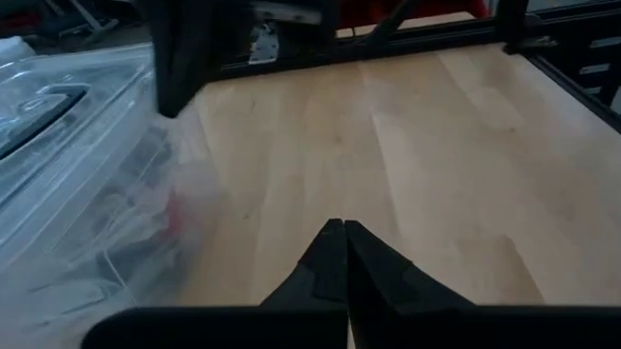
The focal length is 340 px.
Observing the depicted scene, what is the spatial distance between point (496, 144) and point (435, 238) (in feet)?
0.501

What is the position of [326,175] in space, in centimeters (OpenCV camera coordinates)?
(1.7, 0.1, 37.4)

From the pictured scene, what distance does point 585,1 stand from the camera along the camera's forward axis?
591mm

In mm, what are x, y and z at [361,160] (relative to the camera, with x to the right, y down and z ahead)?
(57, -15, 384)

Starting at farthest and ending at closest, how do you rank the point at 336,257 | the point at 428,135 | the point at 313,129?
the point at 313,129 > the point at 428,135 > the point at 336,257

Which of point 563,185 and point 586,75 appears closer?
point 563,185

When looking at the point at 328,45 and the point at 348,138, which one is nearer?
the point at 328,45

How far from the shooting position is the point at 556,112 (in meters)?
0.396

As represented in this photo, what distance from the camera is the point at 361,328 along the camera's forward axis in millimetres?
82

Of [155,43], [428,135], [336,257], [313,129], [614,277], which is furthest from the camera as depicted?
[313,129]

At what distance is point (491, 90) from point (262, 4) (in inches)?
14.36

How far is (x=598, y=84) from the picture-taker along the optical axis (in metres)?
0.599

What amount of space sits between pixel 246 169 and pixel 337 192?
0.396ft

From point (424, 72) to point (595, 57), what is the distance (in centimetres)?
31.6

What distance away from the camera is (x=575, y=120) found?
37.8cm

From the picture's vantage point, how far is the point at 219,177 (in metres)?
0.401

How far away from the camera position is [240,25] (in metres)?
0.223

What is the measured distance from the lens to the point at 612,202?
28.6cm

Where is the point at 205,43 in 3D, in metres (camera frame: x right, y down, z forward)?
(-0.067, -0.083, 0.217)

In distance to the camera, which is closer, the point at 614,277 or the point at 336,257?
the point at 336,257

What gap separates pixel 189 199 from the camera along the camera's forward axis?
37.7 centimetres

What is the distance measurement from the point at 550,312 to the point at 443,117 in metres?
0.422

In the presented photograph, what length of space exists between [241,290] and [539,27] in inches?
24.11
